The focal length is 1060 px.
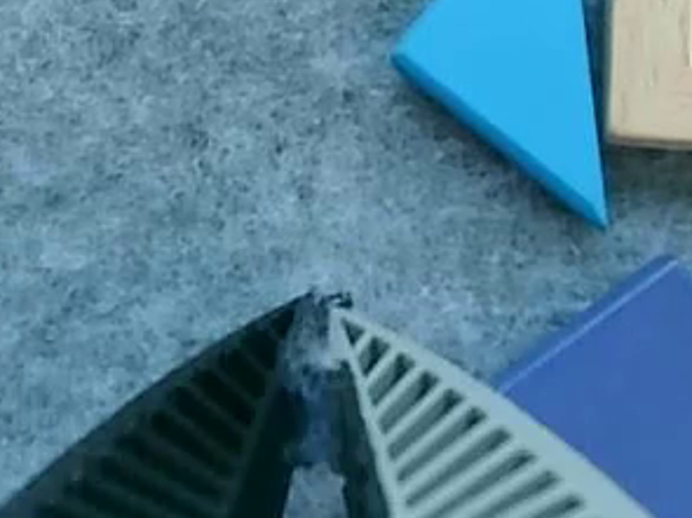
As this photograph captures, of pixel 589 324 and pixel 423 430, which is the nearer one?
pixel 423 430

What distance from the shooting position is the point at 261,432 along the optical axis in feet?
0.35

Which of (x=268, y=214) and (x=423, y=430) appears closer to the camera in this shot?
(x=423, y=430)

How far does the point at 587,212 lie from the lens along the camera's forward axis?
0.407ft

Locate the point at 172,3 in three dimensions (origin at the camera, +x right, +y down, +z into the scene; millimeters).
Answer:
(-23, -34, 138)

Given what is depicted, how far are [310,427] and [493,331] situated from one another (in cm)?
2.8

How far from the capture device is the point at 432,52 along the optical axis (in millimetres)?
126

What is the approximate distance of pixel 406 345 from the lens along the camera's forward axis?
11.4cm

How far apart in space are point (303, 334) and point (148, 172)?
0.107 ft

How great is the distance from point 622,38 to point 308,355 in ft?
0.17

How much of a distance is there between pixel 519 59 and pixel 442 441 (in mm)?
49

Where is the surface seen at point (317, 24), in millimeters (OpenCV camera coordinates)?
(-4, -31, 136)

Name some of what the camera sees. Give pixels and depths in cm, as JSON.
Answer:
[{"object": "light-blue triangle", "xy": [519, 45], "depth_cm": 12.5}]

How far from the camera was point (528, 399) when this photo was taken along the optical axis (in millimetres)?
123

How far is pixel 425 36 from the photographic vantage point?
126 mm

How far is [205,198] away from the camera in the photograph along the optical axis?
0.452 ft

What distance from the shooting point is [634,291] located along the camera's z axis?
0.403 ft

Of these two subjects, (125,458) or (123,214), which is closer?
(125,458)
